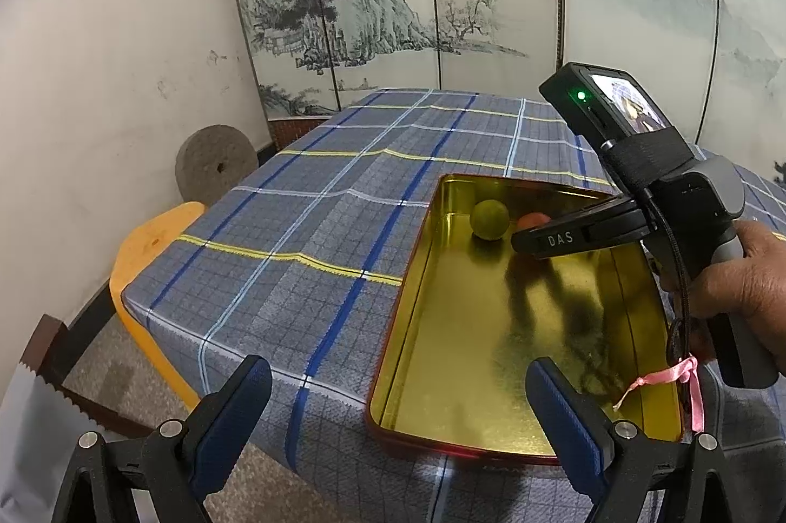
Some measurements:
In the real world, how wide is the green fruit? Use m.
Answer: 0.035m
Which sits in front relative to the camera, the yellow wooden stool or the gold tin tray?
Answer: the gold tin tray
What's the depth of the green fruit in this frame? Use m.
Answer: 0.280m
